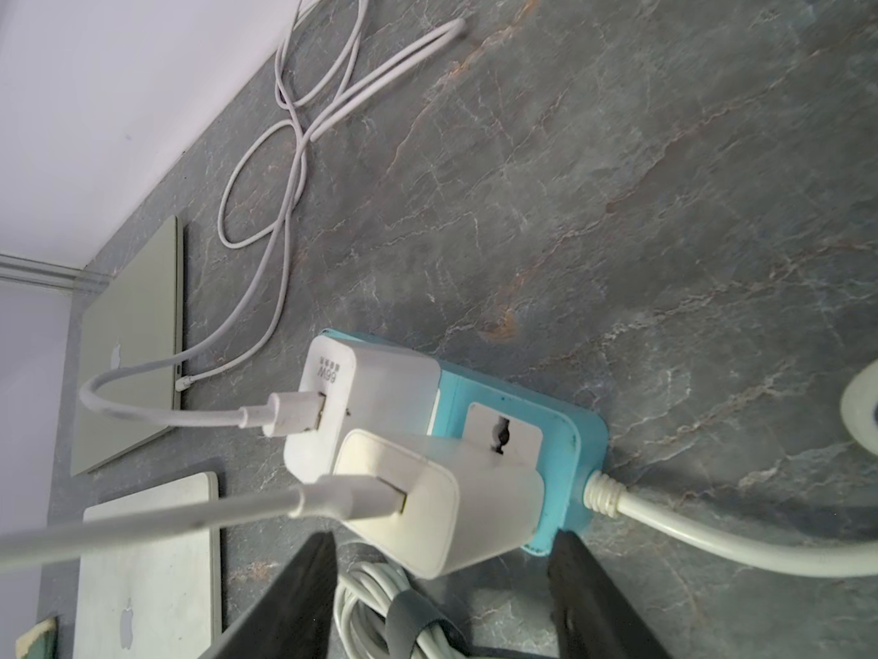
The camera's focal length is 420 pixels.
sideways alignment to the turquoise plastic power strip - Right: 4.7 cm
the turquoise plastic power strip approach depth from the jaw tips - 5.7 cm
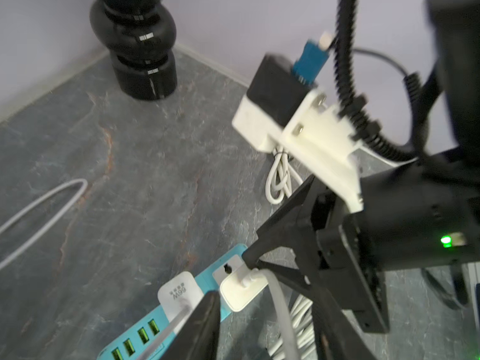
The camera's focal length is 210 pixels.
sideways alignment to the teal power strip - Left: 12.2 cm
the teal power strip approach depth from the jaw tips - 3.7 cm
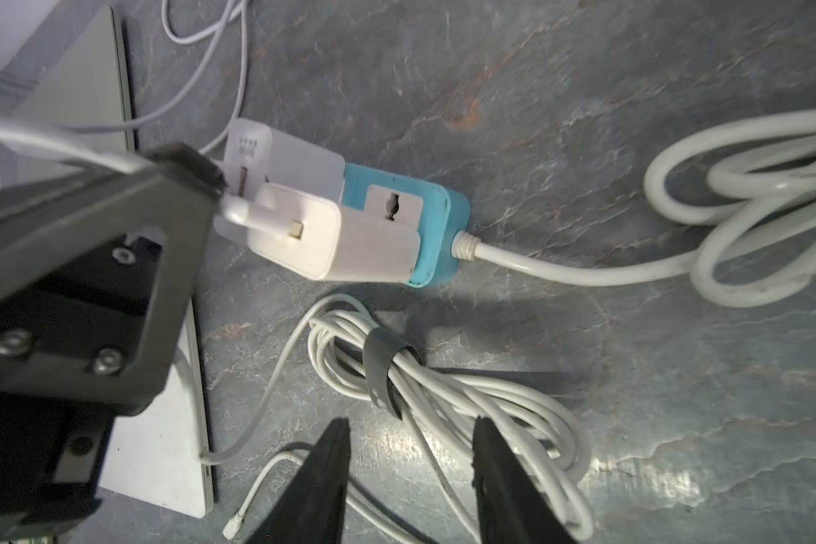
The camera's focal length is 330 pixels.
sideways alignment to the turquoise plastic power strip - Right: 1.7 cm
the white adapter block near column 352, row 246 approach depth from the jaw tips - 4.3 cm
